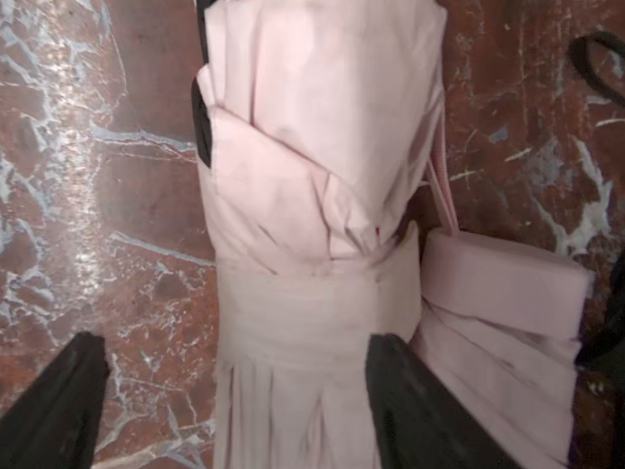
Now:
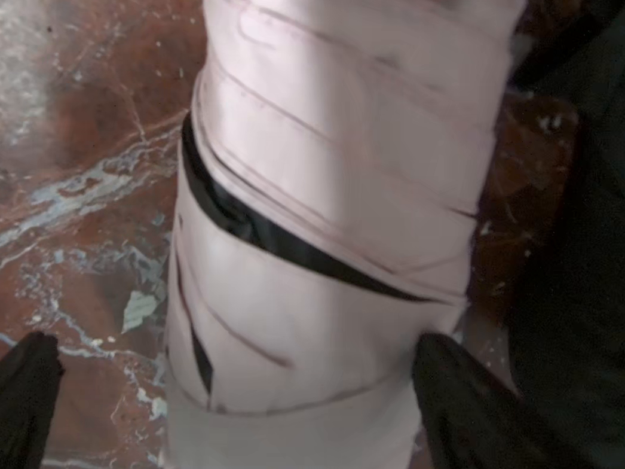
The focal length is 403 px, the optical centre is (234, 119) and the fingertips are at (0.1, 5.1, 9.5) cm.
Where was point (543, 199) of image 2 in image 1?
[600, 443]
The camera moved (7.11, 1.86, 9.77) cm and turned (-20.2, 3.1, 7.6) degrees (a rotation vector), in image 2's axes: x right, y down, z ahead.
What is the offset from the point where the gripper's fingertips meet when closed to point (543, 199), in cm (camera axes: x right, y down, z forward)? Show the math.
In image 1: (600, 443)
Lens distortion: small, but non-square pixels can throw off triangulation
Depth ≈ 11.9 cm
Right of the camera ≈ 9.2 cm
Down from the camera ≈ 2.2 cm
Offset = (right, down, depth) − fingertips = (9.2, 2.2, 11.9) − (0.1, 5.1, 9.5) = (9.1, -2.9, 2.4) cm
Between the fingers? no
